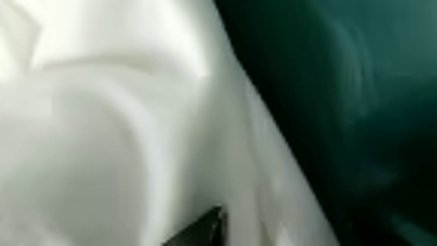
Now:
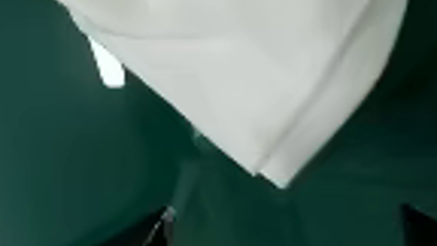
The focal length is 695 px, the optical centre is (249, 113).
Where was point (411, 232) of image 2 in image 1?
on the gripper
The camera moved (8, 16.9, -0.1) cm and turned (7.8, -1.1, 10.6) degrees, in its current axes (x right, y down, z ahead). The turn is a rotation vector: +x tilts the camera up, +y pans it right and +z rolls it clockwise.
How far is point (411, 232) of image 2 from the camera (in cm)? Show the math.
Match in image 1: it moves with the camera, so can't triangulate
Depth ≈ 18.0 cm
